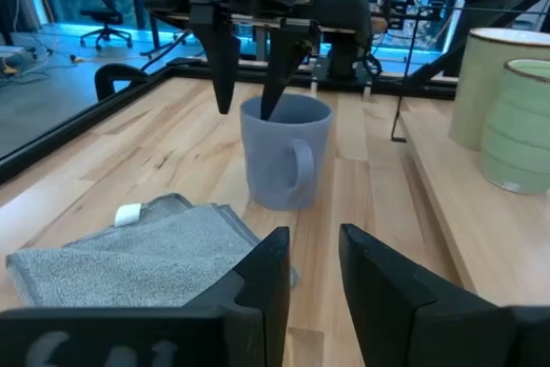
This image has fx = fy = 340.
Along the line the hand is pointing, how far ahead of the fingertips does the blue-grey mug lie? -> 7.7in
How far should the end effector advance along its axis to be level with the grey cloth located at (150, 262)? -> 4.6in
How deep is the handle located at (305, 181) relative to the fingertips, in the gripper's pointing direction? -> 7.8in
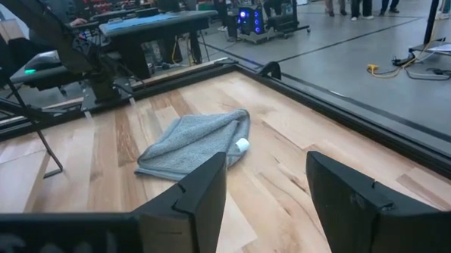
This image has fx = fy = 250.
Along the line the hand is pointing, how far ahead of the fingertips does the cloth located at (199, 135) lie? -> 11.4in
